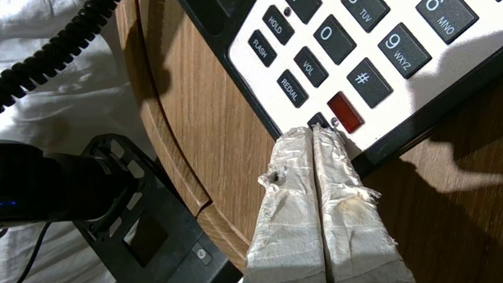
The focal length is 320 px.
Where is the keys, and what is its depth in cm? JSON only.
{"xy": [341, 41], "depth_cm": 12.8}
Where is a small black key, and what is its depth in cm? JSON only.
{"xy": [317, 119], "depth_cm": 14.0}
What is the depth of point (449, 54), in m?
0.109
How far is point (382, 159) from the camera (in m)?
0.129
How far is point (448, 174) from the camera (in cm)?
13.9
